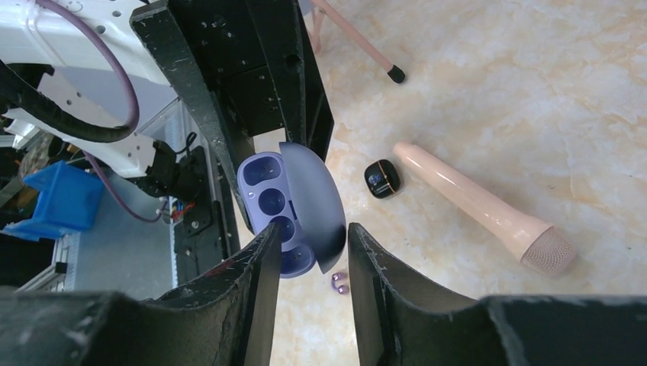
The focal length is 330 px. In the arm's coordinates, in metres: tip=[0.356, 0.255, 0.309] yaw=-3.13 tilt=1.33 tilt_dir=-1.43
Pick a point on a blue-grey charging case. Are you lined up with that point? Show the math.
Blue-grey charging case: at (286, 183)
Going straight down, the gripper lands at: (314, 230)
Offset right in the picture ≈ -0.013 m
Offset up in the picture ≈ 0.024 m
Picture right, in the arm's axes = (cos(yaw), sin(yaw)) = (cos(-3.13), sin(-3.13)) = (-1.000, -0.012)
Picture up, in the arm's axes = (-sin(yaw), cos(yaw)) = (0.012, -1.000)
Move = offset right * picture right + offset up * picture up = -0.013 * (-1.000, -0.012) + 0.024 * (0.012, -1.000) = (0.013, -0.024) m
Target = tip + move = (0.356, 0.255) + (0.013, -0.024) = (0.369, 0.231) m
Length of the move = sqrt(0.013^2 + (-0.024)^2) = 0.027 m
Lined up (within 0.02 m)? 0.027 >= 0.02, so no
